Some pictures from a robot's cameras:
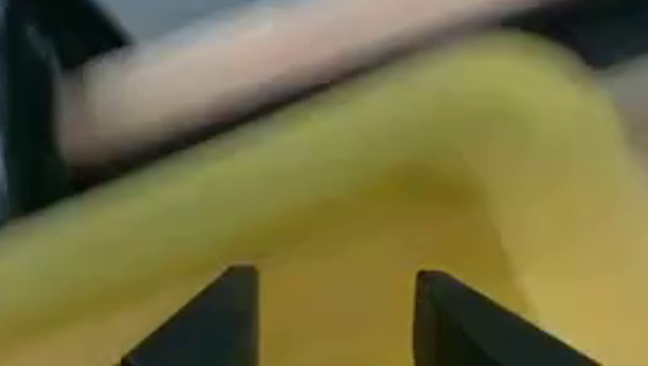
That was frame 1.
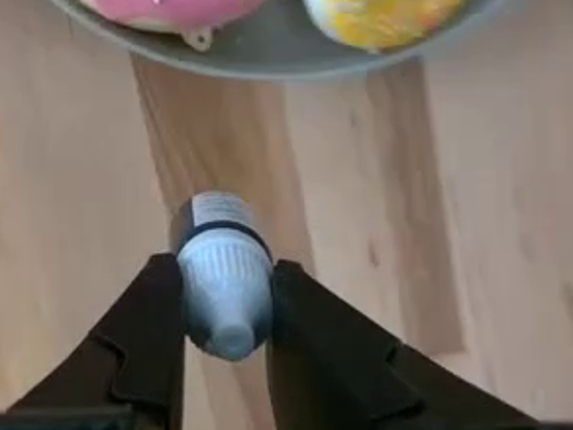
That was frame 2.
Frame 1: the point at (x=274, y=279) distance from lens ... 0.186 m
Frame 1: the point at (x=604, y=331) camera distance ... 0.180 m
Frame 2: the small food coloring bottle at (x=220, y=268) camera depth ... 0.102 m
